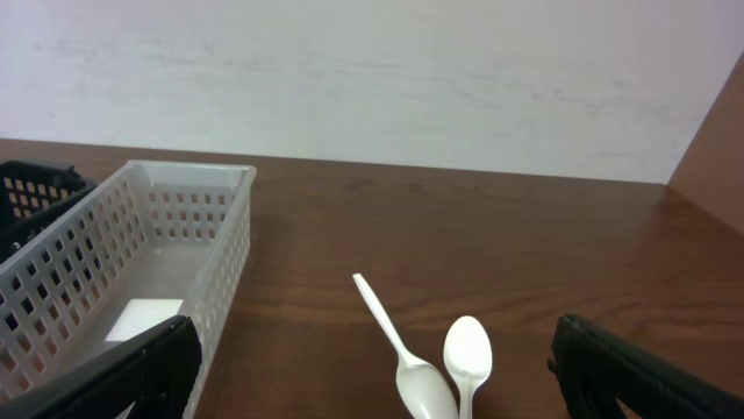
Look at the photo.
The alignment correction needed for the white spoon at pixel (469, 360) in the end effector's frame is 7.6 centimeters to the right and 15.5 centimeters down.
Measured along the approach axis, the fingertips are short of the white spoon at pixel (469, 360) by 14.3 centimeters.
The lateral offset of the black basket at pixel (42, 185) from the gripper fingertips is 29.9 centimeters to the left.
To be level with the black basket, the gripper must still advance 24.4 centimeters.
